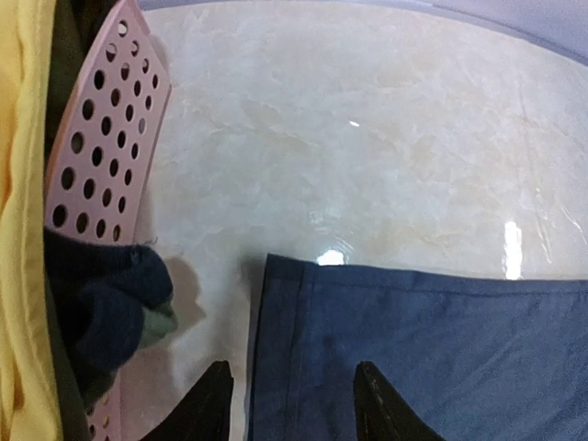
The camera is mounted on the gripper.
Measured in 3D, the distance from the surface at (467, 186) to the surface at (485, 388) is 12.3 cm.
The estimated depth of the surface at (564, 192) from the camera is 16.4 cm.
The 3D distance between the surface at (304, 175) and the surface at (517, 220) comes to 13.8 cm.
The Euclidean distance from the surface at (564, 192) to the surface at (438, 195) measures 11.0 cm.
Looking through the camera, the surface at (517, 220) is about 16.2 cm away.
